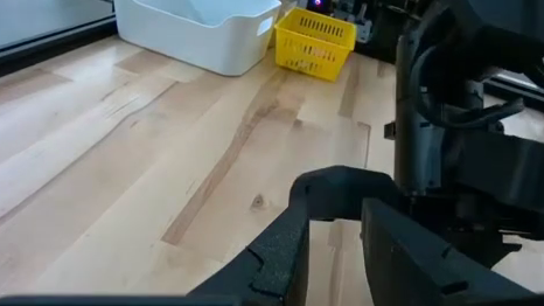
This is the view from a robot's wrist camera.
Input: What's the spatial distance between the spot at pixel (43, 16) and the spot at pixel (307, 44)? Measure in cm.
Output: Around 270.9 cm.
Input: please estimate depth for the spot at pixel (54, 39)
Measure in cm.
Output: I'd estimate 43.4 cm.
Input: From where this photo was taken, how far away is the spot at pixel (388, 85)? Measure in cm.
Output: Depth: 58.7 cm.
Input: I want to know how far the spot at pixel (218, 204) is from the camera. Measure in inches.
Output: Somewhere near 11.7 in.
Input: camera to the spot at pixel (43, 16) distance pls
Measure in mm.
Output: Around 2601 mm.
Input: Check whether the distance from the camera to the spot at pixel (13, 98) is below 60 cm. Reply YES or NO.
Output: YES.
